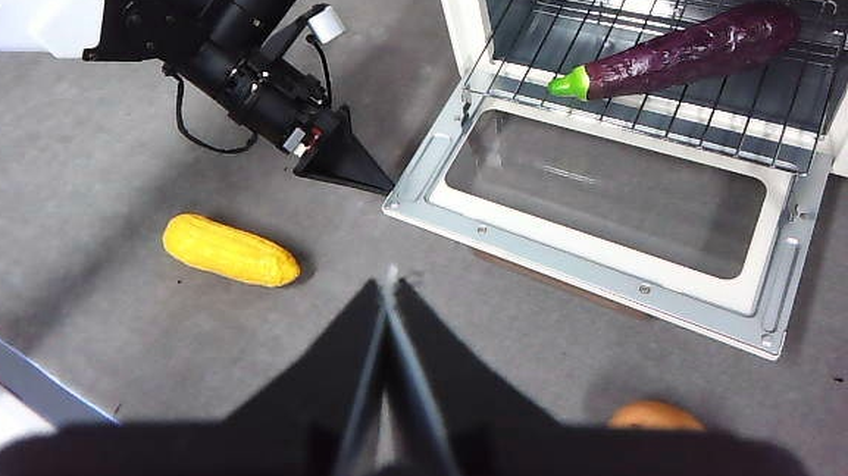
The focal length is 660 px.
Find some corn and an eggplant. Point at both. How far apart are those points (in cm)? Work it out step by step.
Corn: pixel (209, 246), depth ≈ 56.0 cm
Eggplant: pixel (738, 40), depth ≈ 45.1 cm
Gap in the image plane ≈ 41.7 cm
Depth gap = 56.0 - 45.1 = 10.9 cm
Distance = √(gap in the image plane² + depth gap²) = √(41.7² + 10.9²) = 43.1 cm
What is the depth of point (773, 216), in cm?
47.1
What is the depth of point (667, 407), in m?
0.411
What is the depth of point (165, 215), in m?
0.640
